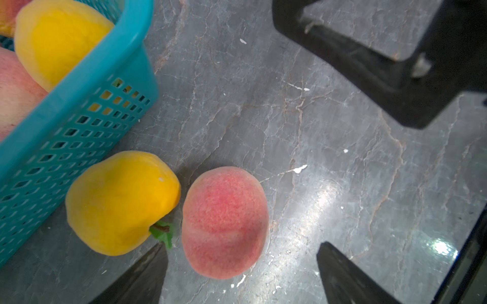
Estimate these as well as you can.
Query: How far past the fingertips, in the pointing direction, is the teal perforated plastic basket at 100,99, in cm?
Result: 5 cm.
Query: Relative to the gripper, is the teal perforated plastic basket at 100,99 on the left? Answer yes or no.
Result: Yes.
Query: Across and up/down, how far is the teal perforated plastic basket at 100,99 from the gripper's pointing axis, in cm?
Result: 9 cm to the left, 7 cm up.
